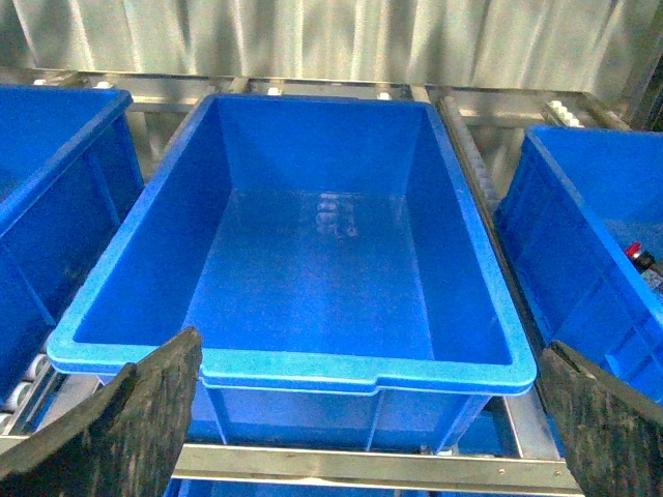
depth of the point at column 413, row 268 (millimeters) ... 612
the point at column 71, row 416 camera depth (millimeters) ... 71
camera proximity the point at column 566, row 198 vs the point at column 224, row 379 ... point at column 224, row 379
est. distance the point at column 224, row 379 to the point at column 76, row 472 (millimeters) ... 230
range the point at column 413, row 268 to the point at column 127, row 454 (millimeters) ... 563
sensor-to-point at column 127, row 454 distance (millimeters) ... 71
